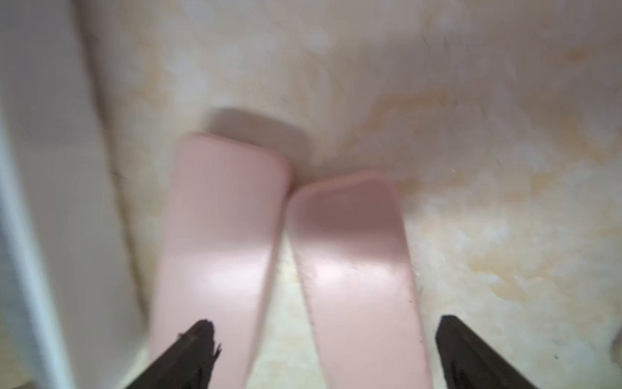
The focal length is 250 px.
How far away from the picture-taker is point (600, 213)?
16.0 centimetres

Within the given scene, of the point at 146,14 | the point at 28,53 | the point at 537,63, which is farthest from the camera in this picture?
the point at 146,14

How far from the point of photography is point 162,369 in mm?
72

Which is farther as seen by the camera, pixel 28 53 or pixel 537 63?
pixel 537 63

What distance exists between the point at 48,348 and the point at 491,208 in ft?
0.849

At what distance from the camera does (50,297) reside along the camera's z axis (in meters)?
0.128

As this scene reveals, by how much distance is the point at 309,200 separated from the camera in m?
0.149

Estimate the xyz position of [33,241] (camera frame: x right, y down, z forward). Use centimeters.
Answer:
(-12.6, 2.0, 12.2)

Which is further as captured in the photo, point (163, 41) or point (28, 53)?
point (163, 41)

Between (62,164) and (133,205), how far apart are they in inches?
2.17

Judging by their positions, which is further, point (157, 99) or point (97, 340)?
point (157, 99)

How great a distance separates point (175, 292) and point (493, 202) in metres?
0.216

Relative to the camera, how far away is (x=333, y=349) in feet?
0.540

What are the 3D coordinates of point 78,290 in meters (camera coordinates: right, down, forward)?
(-0.125, 0.049, 0.144)

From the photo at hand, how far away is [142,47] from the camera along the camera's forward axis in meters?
0.176

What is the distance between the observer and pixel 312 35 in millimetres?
164

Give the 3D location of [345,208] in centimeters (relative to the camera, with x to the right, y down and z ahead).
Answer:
(2.1, 0.8, 14.7)

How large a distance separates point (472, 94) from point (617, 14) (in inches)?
3.63

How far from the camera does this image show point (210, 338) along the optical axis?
9.8 centimetres

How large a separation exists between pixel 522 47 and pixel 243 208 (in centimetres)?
19.5

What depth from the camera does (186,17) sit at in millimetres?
171

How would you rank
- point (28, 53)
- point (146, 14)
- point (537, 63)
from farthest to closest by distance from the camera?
point (146, 14)
point (537, 63)
point (28, 53)

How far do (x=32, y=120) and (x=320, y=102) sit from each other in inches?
5.76
